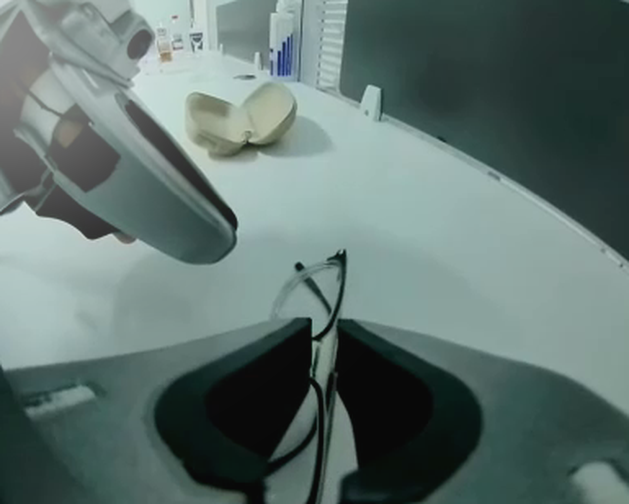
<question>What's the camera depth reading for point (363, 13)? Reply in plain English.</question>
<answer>The distance between the lens and point (363, 13) is 0.295 meters.</answer>
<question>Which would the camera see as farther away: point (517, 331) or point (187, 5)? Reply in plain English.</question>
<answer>Given point (517, 331) and point (187, 5), the farther one from the lens is point (187, 5).</answer>
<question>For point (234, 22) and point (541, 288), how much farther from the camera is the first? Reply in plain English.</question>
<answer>Along the depth axis, point (234, 22) lies beyond point (541, 288) by 0.578 meters.</answer>
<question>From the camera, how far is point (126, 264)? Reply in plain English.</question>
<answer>Point (126, 264) appears at a camera distance of 0.163 meters.</answer>
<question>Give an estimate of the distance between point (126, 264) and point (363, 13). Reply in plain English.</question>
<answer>Straight-line distance, point (126, 264) to point (363, 13): 0.492 meters.</answer>
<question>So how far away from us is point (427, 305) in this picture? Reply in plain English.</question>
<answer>The camera is separated from point (427, 305) by 0.158 meters.</answer>
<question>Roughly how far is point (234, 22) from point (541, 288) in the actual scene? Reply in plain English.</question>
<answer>The distance separating point (234, 22) and point (541, 288) is roughly 1.275 meters.</answer>
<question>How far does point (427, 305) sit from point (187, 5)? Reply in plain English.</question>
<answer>Taking depth into account, point (187, 5) and point (427, 305) are 2.958 meters apart.</answer>
